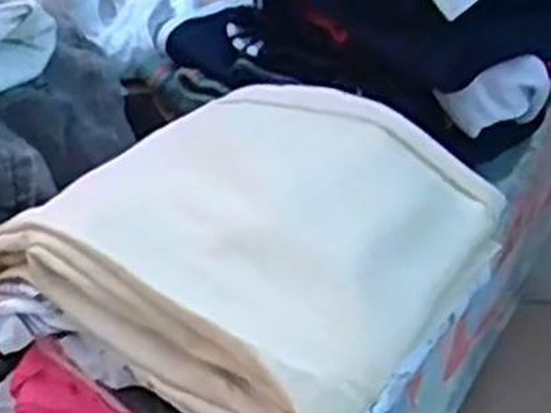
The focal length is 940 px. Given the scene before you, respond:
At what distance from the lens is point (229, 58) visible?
0.747 meters

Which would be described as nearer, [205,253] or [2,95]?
[205,253]

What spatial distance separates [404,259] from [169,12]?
1.388ft

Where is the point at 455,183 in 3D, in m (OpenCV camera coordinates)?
(0.114, -0.015, 0.597)

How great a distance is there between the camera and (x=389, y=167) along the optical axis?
577mm

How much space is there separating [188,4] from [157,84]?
12.2cm

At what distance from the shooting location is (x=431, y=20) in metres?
0.635

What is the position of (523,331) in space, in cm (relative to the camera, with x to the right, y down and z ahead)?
(30.0, 15.1, 114.4)

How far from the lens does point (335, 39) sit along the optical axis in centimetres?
69.8

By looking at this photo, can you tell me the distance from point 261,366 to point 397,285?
0.118 m

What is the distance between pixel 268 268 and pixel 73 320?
10.0 centimetres

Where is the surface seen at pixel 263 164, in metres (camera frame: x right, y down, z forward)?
(-0.007, -0.024, 0.543)

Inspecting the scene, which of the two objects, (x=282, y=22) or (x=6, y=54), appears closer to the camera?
(x=6, y=54)

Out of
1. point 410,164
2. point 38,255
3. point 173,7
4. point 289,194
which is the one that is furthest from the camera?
point 173,7

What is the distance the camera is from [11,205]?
53.2cm

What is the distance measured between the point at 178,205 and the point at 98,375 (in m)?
0.096

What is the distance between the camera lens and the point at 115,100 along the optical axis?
706 mm

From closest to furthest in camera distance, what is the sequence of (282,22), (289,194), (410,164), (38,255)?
(38,255)
(289,194)
(410,164)
(282,22)

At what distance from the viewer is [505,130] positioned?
28.37 inches

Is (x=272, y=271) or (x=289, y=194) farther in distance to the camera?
(x=289, y=194)

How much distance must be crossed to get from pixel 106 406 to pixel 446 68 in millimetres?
328

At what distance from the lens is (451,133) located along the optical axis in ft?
2.308

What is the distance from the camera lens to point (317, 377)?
16.96 inches
